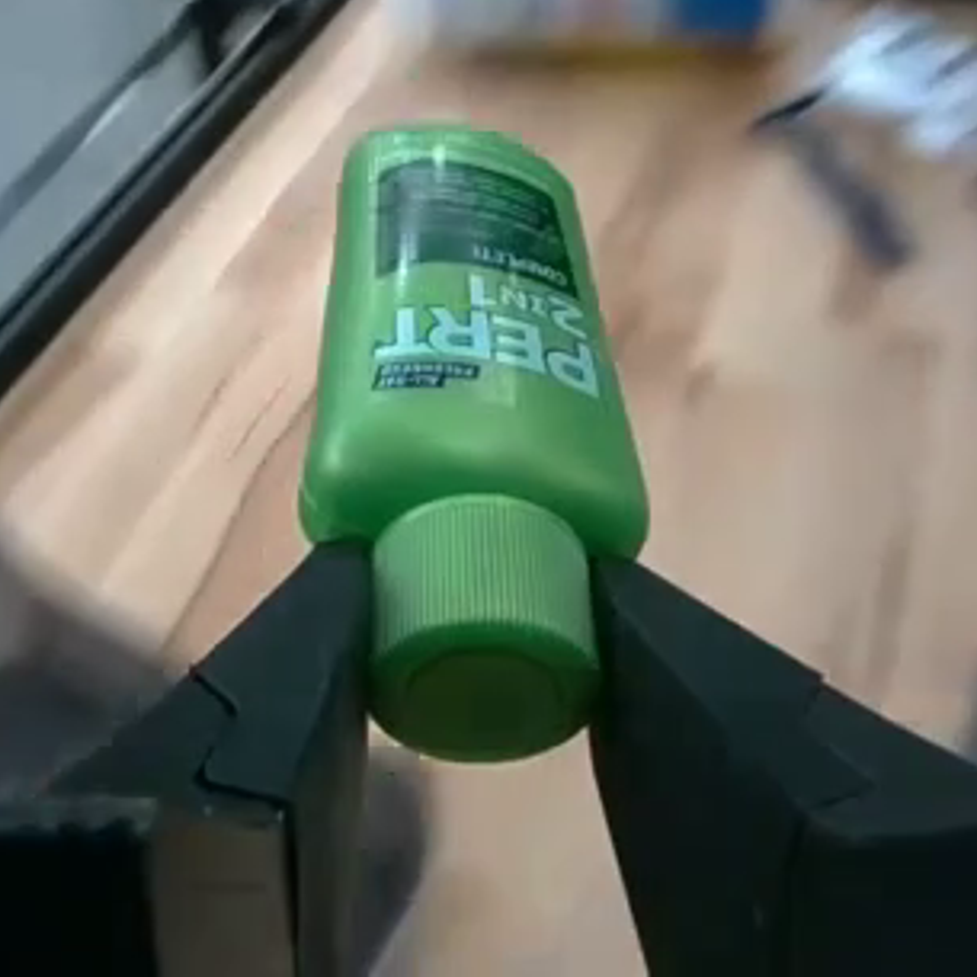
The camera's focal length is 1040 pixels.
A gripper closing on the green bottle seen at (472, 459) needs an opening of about 0.034 metres.
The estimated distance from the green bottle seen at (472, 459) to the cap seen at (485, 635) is 0.019 metres.
